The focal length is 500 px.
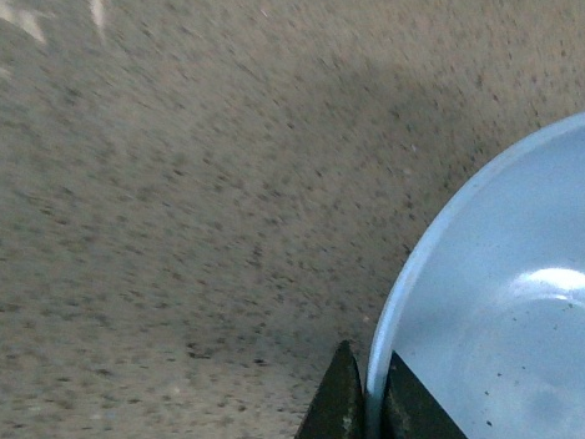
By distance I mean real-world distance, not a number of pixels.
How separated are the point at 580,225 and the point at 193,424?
0.423 ft

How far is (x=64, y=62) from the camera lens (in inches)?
7.48

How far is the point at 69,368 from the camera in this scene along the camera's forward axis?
0.15 metres

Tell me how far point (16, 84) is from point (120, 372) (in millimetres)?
109

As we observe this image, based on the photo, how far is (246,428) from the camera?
15.9cm

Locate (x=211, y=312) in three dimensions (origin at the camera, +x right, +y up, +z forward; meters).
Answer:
(-0.028, -0.032, 0.170)

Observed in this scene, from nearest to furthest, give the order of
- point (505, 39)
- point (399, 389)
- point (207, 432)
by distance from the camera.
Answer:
point (399, 389)
point (207, 432)
point (505, 39)

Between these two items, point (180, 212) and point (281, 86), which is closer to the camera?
point (180, 212)

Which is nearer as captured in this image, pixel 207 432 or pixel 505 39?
pixel 207 432

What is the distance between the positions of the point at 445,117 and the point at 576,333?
114 mm

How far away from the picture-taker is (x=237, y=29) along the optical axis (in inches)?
8.30

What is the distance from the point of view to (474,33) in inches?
9.43

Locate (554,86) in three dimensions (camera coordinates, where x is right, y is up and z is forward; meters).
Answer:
(0.127, 0.064, 0.240)

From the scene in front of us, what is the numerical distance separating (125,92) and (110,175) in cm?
3.4

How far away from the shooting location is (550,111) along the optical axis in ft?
0.77

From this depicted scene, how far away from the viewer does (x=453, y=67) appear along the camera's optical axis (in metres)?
0.23

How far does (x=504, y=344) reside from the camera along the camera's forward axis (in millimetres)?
135

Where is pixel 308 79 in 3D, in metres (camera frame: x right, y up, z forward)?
(0.007, 0.058, 0.210)

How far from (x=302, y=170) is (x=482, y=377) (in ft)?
0.33

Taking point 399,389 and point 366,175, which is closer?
point 399,389

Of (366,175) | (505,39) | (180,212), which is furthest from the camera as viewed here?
(505,39)

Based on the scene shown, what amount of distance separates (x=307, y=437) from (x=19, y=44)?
18.3cm

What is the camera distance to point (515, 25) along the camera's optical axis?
24.8 centimetres
